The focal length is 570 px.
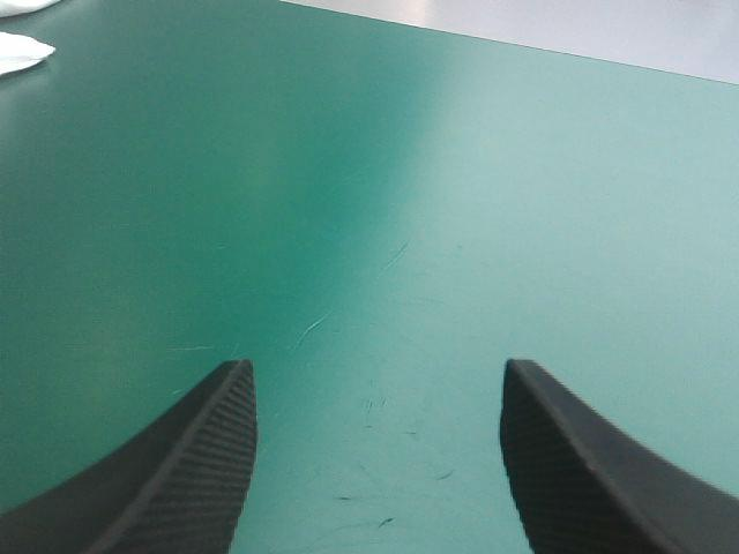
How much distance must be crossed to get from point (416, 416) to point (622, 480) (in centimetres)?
19.9

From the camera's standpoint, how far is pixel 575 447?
84 mm

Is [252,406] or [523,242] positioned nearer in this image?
[252,406]

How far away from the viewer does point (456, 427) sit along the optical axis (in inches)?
10.43

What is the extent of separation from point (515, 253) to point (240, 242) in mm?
173

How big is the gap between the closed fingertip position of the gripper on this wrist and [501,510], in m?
0.148

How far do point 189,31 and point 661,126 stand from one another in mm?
467

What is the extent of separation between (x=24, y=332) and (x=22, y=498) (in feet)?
0.290

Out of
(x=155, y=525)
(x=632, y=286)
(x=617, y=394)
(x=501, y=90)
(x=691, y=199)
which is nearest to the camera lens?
(x=155, y=525)

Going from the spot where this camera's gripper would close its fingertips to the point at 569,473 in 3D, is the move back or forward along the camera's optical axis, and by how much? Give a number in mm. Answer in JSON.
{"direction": "back", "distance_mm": 36}

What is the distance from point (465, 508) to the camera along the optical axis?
237mm

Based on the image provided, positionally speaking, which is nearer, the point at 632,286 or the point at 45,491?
the point at 45,491

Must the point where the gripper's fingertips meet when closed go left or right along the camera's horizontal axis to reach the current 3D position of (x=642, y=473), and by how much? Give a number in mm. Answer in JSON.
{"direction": "right", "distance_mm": 35}

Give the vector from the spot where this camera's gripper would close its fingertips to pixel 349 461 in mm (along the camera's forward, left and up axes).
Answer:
(125, 10, -59)

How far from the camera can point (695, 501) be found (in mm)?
70

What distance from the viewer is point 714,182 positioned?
1.486ft

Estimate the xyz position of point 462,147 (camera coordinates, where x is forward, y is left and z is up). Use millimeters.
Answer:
(462, -76, 83)

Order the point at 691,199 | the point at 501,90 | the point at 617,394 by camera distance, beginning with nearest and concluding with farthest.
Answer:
1. the point at 617,394
2. the point at 691,199
3. the point at 501,90

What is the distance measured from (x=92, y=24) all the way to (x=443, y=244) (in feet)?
1.474

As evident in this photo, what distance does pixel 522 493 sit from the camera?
0.356 ft

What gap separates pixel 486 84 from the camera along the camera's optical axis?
558 millimetres

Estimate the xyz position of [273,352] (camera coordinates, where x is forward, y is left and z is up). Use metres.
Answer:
(0.287, 0.048, -0.052)

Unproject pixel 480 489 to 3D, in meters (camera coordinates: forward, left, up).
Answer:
(0.243, -0.048, -0.102)

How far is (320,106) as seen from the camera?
49.3cm

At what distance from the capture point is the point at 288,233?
1.178ft

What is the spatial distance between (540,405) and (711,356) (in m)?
0.268

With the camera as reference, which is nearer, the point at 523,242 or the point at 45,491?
the point at 45,491
